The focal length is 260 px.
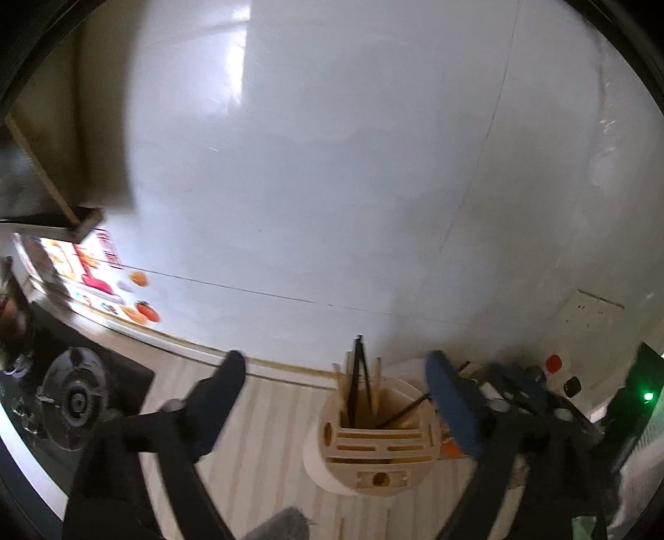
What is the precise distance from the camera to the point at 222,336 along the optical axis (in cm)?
37.4

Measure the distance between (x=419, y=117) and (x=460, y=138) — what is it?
0.118 ft

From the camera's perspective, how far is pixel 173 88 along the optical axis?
0.131 m

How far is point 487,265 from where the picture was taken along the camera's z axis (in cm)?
23.3

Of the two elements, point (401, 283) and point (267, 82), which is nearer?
point (267, 82)

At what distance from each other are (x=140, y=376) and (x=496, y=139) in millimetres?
623

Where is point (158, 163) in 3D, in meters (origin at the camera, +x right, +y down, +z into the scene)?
(-0.165, -0.109, 0.181)

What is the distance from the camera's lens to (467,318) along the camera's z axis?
0.960 feet

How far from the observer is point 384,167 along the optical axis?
0.180 metres

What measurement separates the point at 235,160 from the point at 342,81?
10.6 centimetres

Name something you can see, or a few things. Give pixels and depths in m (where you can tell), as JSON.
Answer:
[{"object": "gas stove burner", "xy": [76, 401]}, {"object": "beige slotted utensil holder", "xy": [375, 440], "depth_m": 0.211}]

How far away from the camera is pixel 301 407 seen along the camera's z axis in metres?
0.396

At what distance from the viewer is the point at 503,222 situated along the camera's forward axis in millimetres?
195

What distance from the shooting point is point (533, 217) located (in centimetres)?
18.2

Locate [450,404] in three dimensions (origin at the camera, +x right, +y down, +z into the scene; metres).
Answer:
(0.049, 0.052, 0.087)

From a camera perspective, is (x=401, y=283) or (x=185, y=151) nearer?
(x=185, y=151)

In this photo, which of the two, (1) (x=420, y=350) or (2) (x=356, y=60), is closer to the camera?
(2) (x=356, y=60)

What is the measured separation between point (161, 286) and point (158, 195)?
0.155 meters
